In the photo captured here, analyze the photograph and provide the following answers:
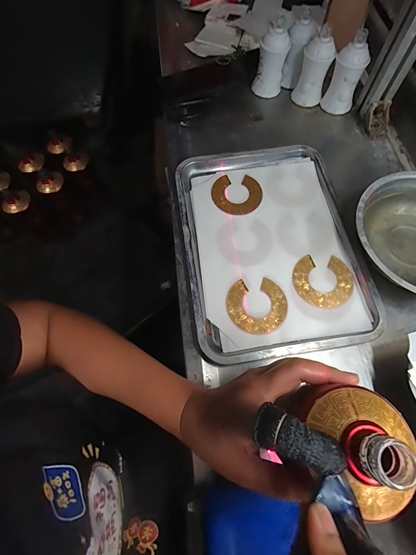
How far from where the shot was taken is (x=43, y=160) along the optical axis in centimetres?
82.8

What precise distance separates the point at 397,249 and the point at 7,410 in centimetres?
51.4

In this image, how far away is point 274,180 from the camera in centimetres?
47.0

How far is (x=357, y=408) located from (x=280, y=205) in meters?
0.337

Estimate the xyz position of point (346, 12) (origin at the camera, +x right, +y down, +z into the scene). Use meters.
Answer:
(0.246, -0.470, 0.485)

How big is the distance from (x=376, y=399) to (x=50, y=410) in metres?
0.270

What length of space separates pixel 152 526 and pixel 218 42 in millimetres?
865

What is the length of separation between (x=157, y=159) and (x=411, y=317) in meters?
1.126

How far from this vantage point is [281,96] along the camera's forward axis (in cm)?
57.6

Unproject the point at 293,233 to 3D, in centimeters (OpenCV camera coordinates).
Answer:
(13.6, -6.9, 43.2)

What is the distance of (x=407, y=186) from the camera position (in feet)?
1.372

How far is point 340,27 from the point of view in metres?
0.503

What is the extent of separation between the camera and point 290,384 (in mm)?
218

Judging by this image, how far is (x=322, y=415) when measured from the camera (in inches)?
7.40

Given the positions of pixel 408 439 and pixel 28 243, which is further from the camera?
pixel 28 243

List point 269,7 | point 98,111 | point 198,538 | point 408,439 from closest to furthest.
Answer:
point 408,439 → point 198,538 → point 269,7 → point 98,111

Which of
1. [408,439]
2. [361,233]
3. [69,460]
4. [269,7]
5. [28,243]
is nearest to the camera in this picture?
[408,439]

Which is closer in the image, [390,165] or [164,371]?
[164,371]

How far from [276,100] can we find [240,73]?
101 mm

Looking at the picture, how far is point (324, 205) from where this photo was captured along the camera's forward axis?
0.446 meters

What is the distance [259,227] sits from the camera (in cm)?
43.8

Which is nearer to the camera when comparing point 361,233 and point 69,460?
point 69,460

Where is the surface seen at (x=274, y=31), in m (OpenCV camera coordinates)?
(0.118, -0.440, 0.488)
